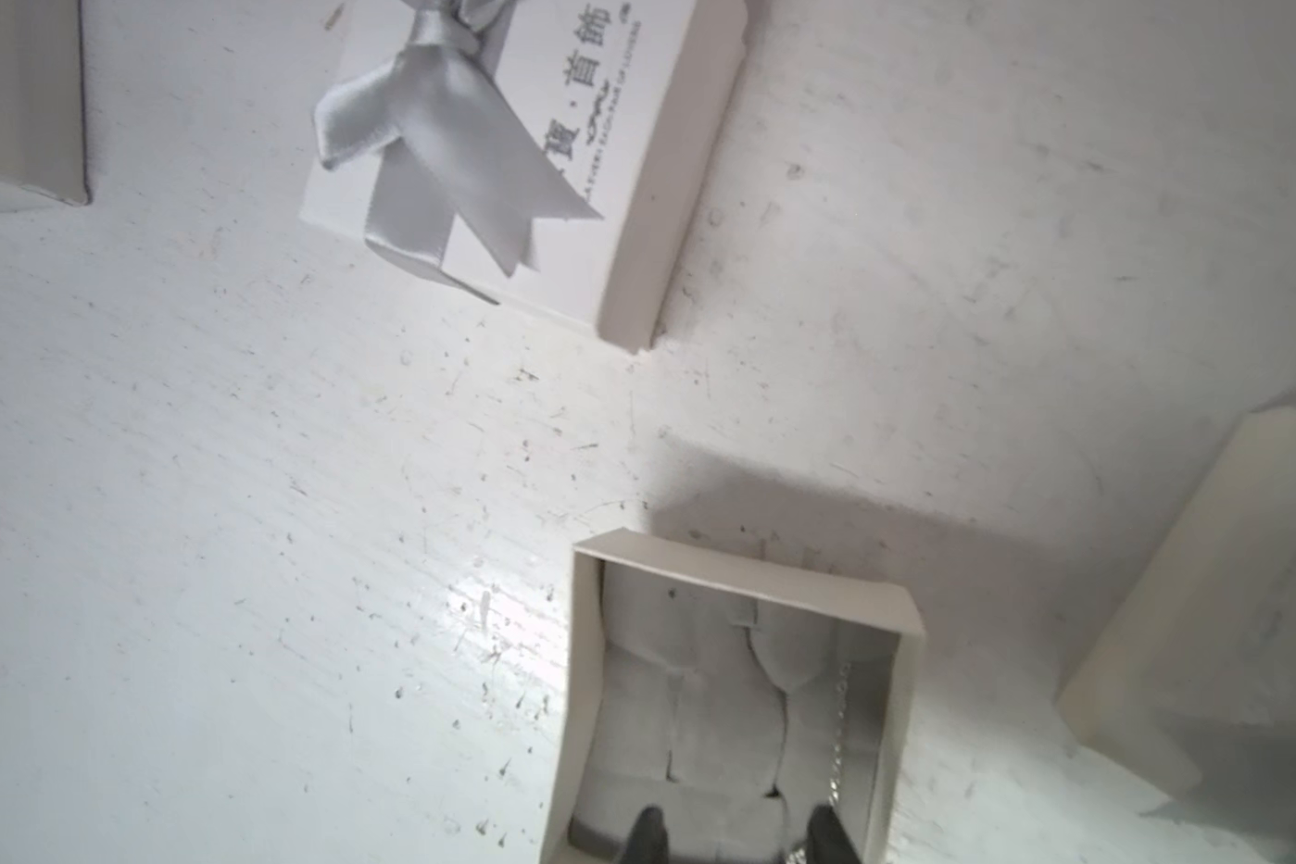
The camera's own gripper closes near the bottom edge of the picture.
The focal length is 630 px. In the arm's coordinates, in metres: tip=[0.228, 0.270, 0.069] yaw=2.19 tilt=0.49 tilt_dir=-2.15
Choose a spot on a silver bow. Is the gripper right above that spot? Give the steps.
Silver bow: at (421, 110)
Going straight down, the gripper lands at: (779, 721)
Error right in the picture ≈ -0.066 m
Error up in the picture ≈ 0.117 m
Picture right, in the arm's axes = (cos(yaw), sin(yaw)) = (cos(2.19), sin(2.19)) = (-0.580, 0.814)
Picture up, in the arm's axes = (-sin(yaw), cos(yaw)) = (-0.814, -0.580)
Move = error right × picture right + error up × picture up = -0.066 × (-0.580, 0.814) + 0.117 × (-0.814, -0.580) = (-0.057, -0.122) m
New position = tip + move = (0.228, 0.270) + (-0.057, -0.122) = (0.171, 0.148) m
Distance to move = √((-0.057)² + (-0.122)²) = 0.135 m
Lined up (within 0.02 m)? 0.135 ≥ 0.02, so no
